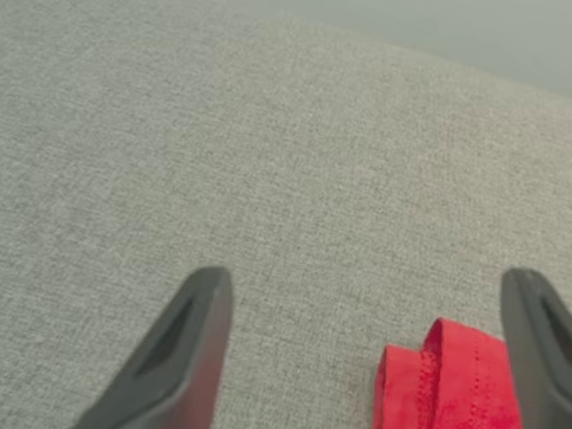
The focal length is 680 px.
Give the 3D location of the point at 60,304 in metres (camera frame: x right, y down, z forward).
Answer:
(-0.074, 0.030, 0.231)

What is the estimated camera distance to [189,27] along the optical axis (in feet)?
1.29

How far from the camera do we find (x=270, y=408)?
0.698ft

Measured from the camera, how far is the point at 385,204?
0.30 meters

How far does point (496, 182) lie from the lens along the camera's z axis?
0.33m

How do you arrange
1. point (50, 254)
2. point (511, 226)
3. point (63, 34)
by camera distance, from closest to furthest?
point (50, 254) < point (511, 226) < point (63, 34)

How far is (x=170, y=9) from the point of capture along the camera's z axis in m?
0.41

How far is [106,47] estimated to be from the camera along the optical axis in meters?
0.36

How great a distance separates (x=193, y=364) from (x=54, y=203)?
7.58 inches

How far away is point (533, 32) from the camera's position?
0.73 metres

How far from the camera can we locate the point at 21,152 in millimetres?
285

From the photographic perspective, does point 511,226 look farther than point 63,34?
No

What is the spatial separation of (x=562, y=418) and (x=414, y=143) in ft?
0.89

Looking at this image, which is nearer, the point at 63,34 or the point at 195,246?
the point at 195,246

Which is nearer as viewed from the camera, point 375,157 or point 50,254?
point 50,254

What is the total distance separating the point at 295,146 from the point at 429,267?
9.0cm

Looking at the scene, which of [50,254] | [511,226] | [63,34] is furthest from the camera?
[63,34]

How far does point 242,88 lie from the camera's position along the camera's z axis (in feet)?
1.15

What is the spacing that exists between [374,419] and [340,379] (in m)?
0.02

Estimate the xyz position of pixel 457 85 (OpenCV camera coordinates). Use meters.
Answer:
(0.106, -0.079, 0.415)

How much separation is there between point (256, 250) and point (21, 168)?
98 millimetres

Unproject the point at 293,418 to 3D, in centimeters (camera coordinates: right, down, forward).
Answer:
(0.3, 6.5, 21.2)

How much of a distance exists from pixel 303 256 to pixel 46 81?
0.505ft
